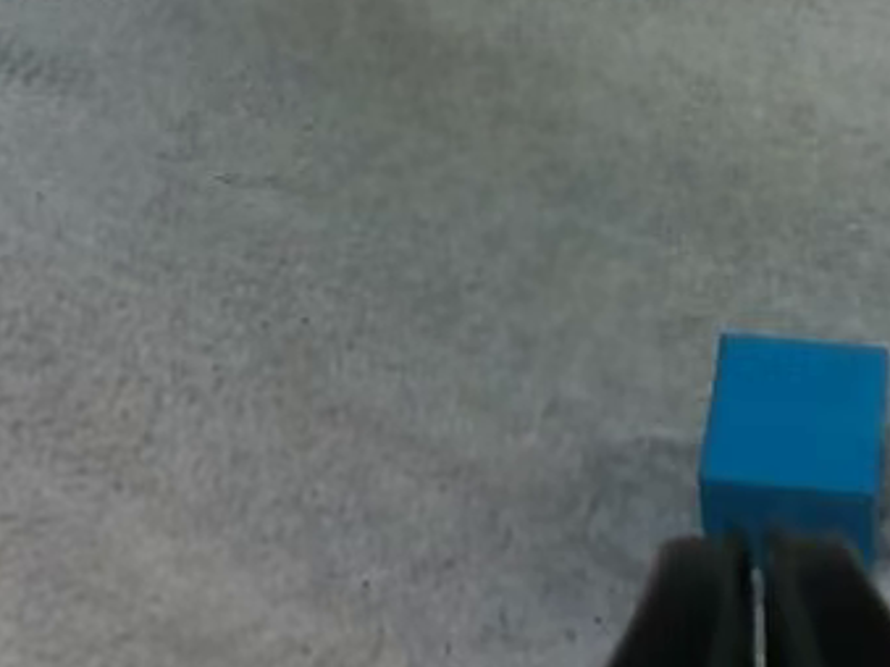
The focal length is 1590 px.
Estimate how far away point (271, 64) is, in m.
0.495
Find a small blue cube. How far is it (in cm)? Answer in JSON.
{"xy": [791, 442], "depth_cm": 35.9}
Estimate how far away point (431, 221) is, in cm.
44.8
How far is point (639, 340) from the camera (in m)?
0.417
